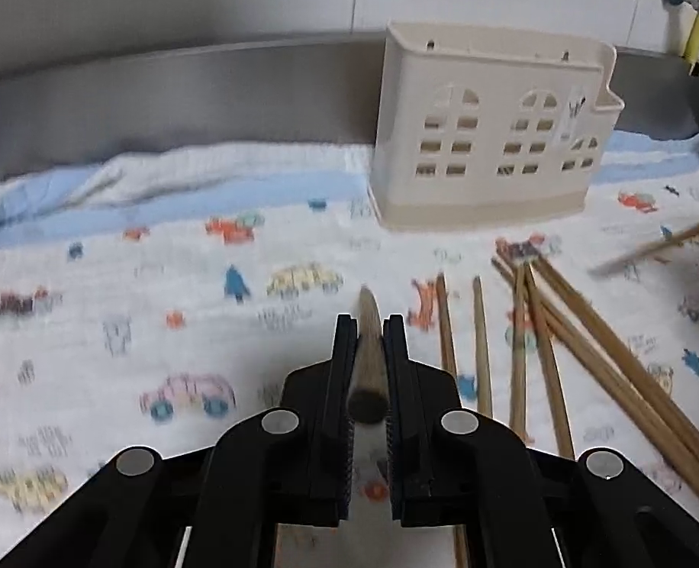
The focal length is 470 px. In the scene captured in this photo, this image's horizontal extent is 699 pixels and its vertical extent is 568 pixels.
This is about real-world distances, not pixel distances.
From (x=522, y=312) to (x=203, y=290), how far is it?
20.8 centimetres

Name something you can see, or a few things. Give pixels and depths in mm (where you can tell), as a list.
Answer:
- loose wooden chopsticks (610,376): 260 mm
- single brown wooden chopstick (368,366)
- white muslin cloth (78,327): 268 mm
- cream plastic utensil holder (490,129): 291 mm

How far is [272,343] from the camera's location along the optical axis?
27.6cm

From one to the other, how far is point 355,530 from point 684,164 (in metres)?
0.543

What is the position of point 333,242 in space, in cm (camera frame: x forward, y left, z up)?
(33.7, 1.2, 3.0)

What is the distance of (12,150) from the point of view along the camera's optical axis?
0.317 metres

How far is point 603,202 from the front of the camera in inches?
15.42

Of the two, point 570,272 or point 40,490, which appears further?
point 570,272

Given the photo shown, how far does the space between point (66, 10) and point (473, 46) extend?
1.063 ft

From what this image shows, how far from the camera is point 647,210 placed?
0.387 meters

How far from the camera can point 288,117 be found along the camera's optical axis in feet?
1.205

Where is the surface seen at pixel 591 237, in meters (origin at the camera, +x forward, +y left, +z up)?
(0.354, -0.201, 0.033)

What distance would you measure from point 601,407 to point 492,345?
0.081m

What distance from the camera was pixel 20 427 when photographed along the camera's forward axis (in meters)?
0.215

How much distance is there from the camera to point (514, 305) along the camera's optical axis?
303 mm

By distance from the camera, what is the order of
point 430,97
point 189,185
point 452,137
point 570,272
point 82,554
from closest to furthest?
point 82,554 → point 430,97 → point 452,137 → point 570,272 → point 189,185

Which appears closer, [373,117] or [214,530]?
[214,530]

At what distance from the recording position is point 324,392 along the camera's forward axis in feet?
0.318
